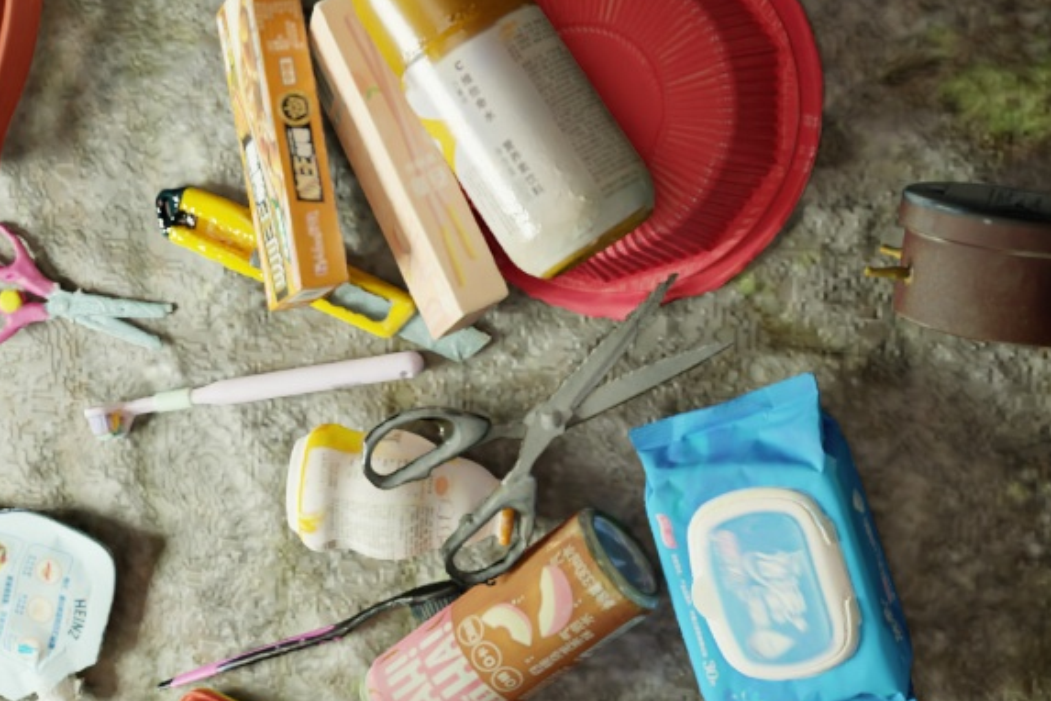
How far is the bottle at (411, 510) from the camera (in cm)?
81.5
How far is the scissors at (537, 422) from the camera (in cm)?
76.5
